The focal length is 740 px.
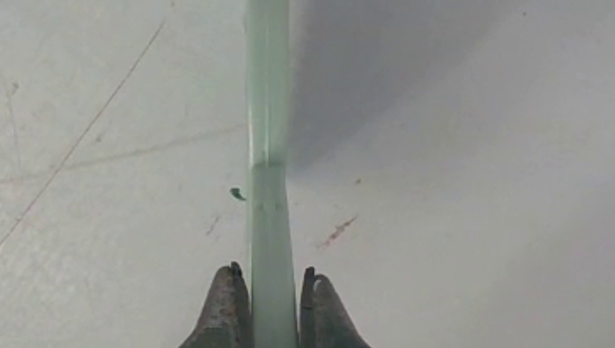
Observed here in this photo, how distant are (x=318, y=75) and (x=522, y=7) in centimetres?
8.8

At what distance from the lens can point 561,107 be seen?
319mm

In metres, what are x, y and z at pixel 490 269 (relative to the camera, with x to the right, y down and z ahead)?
(0.084, 0.044, 0.339)

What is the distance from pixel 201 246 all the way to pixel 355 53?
0.108 metres

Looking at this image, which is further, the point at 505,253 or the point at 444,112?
the point at 505,253

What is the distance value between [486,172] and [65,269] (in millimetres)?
191

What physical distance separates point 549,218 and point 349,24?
0.128m

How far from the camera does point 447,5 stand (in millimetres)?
301

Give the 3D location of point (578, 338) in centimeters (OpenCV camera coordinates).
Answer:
(13.1, 8.0, 35.5)

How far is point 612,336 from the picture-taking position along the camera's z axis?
0.356 metres

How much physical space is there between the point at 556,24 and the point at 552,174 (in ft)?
0.214

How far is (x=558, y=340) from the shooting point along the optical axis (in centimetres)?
35.4

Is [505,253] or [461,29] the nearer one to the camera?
[461,29]

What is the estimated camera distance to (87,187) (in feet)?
1.020

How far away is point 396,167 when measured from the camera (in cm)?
32.0

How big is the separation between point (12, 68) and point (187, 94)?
0.071 m

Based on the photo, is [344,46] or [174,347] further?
[174,347]

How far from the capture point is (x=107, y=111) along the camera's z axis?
302 millimetres

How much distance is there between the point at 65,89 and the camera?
0.298 meters

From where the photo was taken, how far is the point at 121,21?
0.292 m

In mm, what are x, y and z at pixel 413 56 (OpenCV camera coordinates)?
(44, -48, 307)
